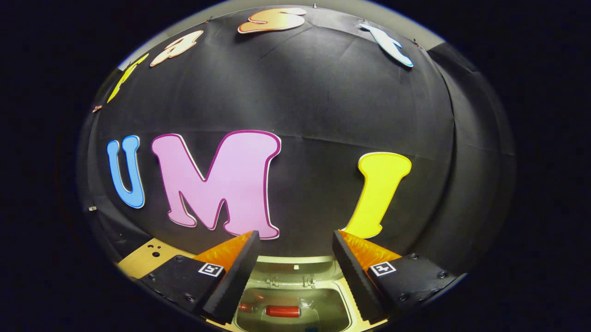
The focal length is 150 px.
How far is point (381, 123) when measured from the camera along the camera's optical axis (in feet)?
0.913

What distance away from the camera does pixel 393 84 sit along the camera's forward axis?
256 millimetres

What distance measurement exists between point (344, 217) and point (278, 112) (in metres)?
0.309

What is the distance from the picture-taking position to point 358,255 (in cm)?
8.7

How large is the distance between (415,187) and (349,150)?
264 mm

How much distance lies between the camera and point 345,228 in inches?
13.59

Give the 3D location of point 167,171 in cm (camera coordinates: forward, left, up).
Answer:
(27.0, 32.2, 0.1)

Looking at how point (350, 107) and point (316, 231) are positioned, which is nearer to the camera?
point (350, 107)

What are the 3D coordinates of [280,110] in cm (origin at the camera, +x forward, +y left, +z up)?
(26.6, 2.9, 13.4)

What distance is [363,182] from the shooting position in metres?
0.307

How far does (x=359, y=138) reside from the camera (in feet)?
0.928

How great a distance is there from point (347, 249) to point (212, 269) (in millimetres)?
101

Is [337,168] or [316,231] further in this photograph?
[316,231]

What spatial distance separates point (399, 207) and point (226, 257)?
43.9 centimetres

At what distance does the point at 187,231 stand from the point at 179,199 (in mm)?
148

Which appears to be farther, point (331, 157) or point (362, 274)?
point (331, 157)

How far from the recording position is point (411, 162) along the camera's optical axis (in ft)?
0.982

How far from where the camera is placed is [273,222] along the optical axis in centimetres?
33.0

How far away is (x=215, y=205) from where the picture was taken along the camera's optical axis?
12.06 inches

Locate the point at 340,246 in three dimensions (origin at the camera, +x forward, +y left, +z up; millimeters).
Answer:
(110, -40, -75)

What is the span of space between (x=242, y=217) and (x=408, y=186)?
0.444m
